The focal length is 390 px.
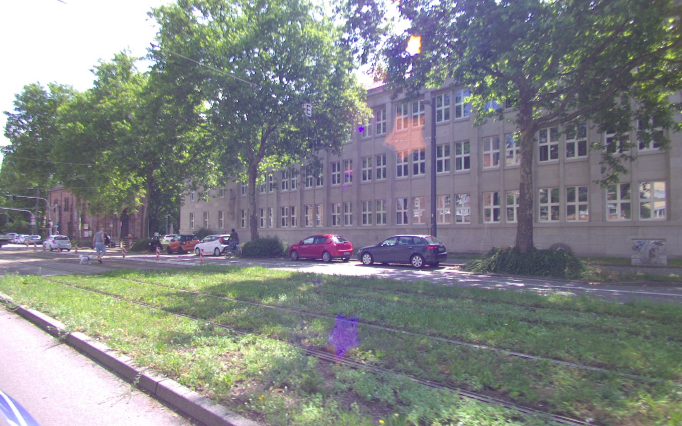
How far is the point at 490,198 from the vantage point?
25432 mm

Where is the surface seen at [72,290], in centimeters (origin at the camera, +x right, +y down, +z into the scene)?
(-628, 176, 900)

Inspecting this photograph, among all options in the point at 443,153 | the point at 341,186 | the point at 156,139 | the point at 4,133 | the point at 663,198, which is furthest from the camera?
the point at 4,133

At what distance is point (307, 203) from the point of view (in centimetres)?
3600

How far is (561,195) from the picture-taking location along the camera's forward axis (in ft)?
74.8

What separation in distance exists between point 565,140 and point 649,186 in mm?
6033

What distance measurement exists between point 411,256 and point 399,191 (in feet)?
44.0

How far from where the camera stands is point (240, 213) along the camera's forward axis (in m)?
42.7

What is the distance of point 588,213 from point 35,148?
60.5 metres

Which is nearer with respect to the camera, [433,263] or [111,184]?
[433,263]

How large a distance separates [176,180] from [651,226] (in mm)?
27657

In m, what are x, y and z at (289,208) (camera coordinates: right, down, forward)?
(-4.96, -0.40, 37.58)

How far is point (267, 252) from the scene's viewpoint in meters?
24.0

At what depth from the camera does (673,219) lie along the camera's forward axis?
1968cm

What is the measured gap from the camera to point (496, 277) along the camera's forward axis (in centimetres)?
1423

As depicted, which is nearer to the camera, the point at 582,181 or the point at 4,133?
the point at 582,181

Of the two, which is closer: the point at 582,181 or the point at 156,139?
the point at 582,181

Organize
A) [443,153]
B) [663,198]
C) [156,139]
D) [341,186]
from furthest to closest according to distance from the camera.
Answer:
[341,186], [443,153], [156,139], [663,198]

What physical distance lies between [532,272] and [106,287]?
1340 centimetres

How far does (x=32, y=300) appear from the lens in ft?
24.5

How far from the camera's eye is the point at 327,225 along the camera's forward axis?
3410cm

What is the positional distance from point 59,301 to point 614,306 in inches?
412

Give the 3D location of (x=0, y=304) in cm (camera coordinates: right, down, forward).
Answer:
(-609, 160, 683)
